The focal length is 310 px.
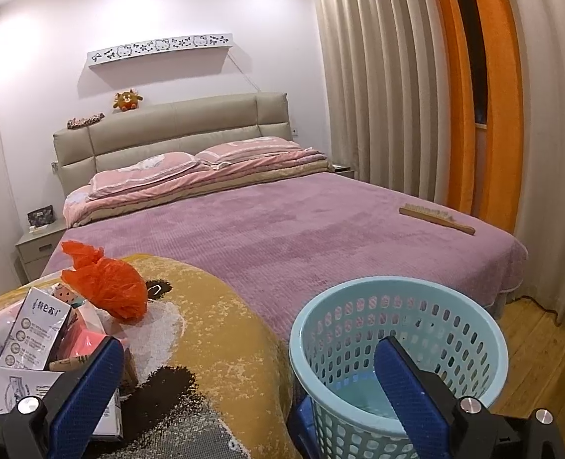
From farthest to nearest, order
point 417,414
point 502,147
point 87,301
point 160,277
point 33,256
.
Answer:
point 33,256 → point 502,147 → point 160,277 → point 87,301 → point 417,414

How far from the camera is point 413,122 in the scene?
6.396ft

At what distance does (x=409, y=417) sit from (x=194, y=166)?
1.875 meters

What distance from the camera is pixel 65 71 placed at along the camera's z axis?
1777 mm

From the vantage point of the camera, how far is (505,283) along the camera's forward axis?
1.017 metres

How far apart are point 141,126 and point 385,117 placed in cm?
185.5

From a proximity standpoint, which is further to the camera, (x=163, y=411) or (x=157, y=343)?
(x=157, y=343)

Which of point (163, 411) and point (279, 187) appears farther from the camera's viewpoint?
point (279, 187)

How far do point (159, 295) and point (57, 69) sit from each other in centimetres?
254.0

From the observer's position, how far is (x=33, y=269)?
174.6 centimetres

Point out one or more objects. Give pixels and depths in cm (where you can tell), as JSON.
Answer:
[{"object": "purple cover", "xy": [279, 238], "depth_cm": 106.6}, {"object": "wooden brush", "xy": [435, 218], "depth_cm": 113.6}, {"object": "light blue basket", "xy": [398, 332]}, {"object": "orange bag", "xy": [109, 278], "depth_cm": 30.3}]

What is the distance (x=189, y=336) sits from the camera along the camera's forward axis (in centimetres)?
31.8

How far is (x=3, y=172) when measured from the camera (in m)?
1.659

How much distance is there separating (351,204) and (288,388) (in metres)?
1.162

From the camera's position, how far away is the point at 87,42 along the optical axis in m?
1.779

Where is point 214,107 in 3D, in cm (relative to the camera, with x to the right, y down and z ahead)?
(-52.3, -99.5, 229.7)

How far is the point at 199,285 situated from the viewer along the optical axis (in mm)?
417

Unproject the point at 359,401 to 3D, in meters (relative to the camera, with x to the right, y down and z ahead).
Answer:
(0.135, 0.283, 0.445)
